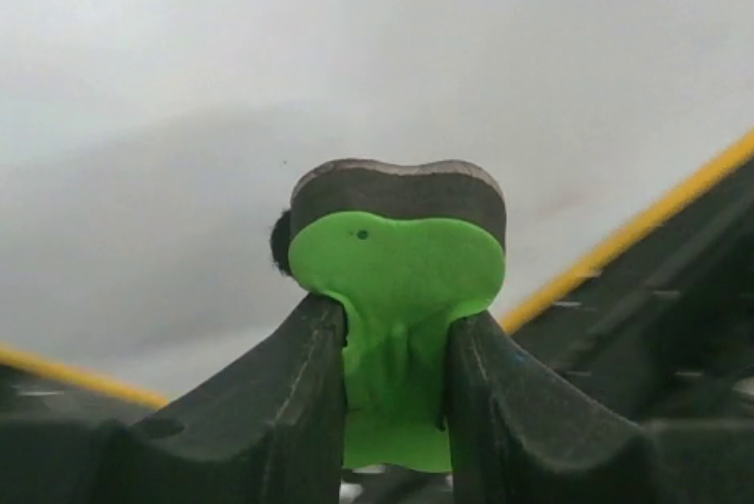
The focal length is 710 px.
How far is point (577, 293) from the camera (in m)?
0.344
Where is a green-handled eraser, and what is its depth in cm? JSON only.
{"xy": [395, 227], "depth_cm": 12.0}
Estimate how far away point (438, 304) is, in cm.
12.4
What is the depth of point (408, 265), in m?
0.122
